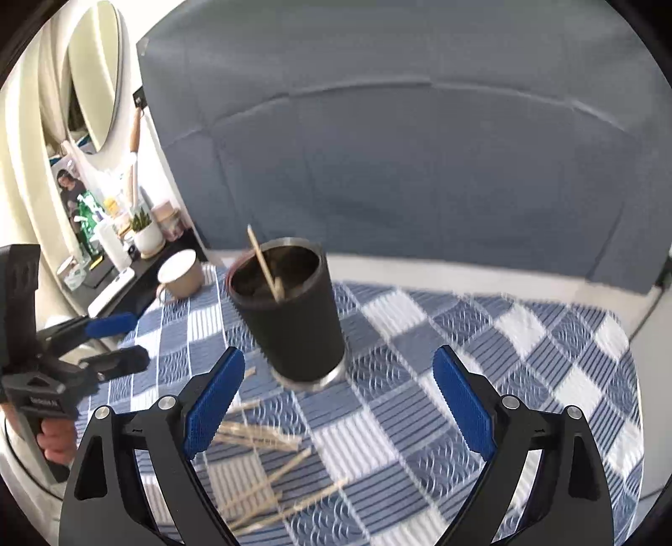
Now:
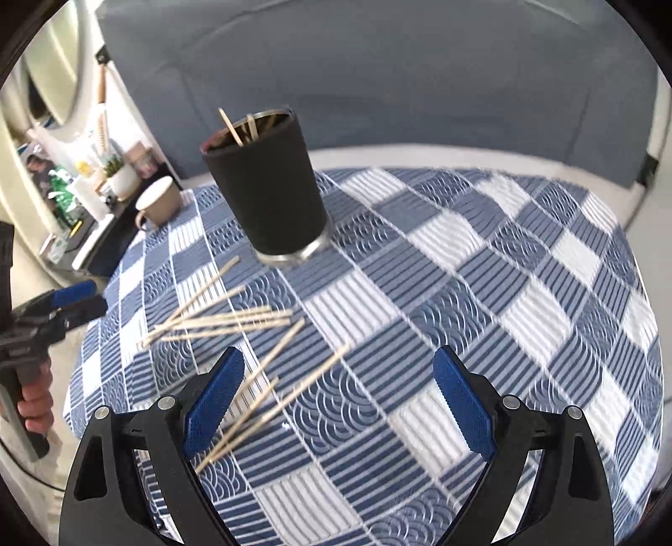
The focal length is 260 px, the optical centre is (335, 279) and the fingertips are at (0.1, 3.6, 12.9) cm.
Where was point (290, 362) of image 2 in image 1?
[294, 482]
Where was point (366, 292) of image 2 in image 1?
[371, 432]
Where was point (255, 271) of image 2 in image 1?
[270, 389]
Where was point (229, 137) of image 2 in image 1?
[255, 264]
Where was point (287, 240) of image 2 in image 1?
[302, 369]
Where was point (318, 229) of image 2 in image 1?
[335, 359]
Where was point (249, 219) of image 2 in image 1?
[269, 340]
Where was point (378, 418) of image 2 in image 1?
[363, 537]
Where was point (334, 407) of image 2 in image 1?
[327, 524]
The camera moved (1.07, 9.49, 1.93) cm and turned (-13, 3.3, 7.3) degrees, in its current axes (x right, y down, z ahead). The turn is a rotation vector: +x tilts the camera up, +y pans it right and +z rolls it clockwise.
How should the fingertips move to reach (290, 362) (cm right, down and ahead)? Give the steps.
Match in image 1: (294, 482)
Lens distortion: too large to triangulate
Depth by eye ≈ 24.7 cm
Right of the camera ≈ -4.6 cm
Down from the camera ≈ 8.2 cm
From the fingertips = (right, down, depth) - fingertips = (-4.6, 8.2, 24.7) - (0.1, 3.6, 12.9) = (-4.7, 4.6, 11.8) cm
Between the fingers? no
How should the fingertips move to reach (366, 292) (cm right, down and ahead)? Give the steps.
Match in image 1: (371, 432)
Lens distortion: too large to triangulate
Depth by eye ≈ 27.5 cm
Right of the camera = (x - centre x) · depth / focal length = (366 - 335) · 27.5 / 260 = 3.3 cm
Down from the camera = (y - centre y) · depth / focal length = (292 - 279) · 27.5 / 260 = 1.4 cm
From the fingertips = (right, down, depth) - fingertips = (3.3, 1.4, 27.5) - (0.1, 3.6, 12.9) = (3.2, -2.2, 14.6) cm
Between the fingers? no
